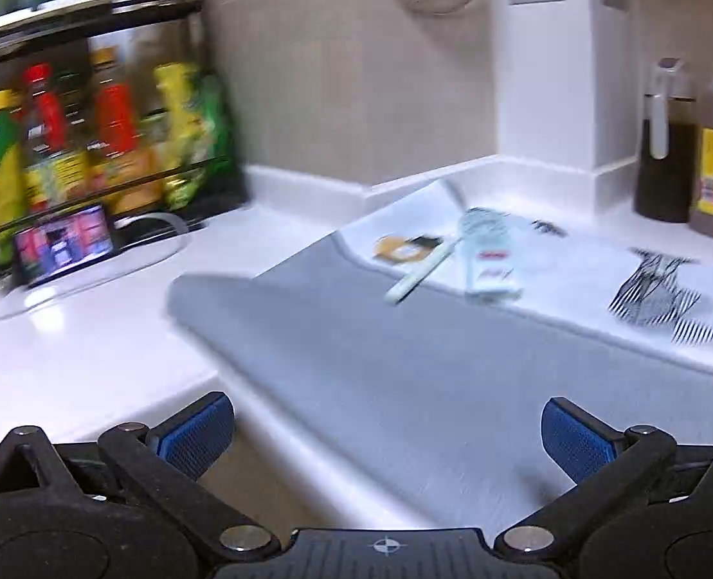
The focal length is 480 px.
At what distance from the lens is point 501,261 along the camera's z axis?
42.2 cm

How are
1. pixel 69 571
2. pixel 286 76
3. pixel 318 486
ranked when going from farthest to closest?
pixel 286 76 > pixel 318 486 > pixel 69 571

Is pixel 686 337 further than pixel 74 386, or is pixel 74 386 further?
pixel 74 386

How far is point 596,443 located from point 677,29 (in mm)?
638

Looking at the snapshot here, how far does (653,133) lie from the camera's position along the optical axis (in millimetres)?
449

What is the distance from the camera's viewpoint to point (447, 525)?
0.579ft

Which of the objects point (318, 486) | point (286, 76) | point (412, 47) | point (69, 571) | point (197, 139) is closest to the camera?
point (69, 571)

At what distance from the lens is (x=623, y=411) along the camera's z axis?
0.227 meters

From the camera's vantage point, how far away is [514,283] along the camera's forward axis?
1.253 ft

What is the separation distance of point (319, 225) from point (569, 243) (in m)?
0.301

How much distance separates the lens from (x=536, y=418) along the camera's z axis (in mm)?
235

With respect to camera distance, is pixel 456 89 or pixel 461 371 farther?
pixel 456 89

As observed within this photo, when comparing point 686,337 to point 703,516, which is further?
point 686,337

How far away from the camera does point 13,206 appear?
0.536 metres

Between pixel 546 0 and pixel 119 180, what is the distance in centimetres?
61.0

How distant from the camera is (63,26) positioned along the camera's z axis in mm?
544

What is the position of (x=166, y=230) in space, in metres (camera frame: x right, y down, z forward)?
(-0.274, -0.084, 0.651)

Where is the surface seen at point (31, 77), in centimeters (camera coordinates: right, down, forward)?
(-47.2, -29.8, 52.4)

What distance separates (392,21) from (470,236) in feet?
0.823

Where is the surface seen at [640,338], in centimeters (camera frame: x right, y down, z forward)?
(18.8, 3.3, 28.0)

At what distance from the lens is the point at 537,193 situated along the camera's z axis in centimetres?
58.5

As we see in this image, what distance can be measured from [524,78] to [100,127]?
0.582 metres

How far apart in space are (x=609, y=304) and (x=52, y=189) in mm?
674
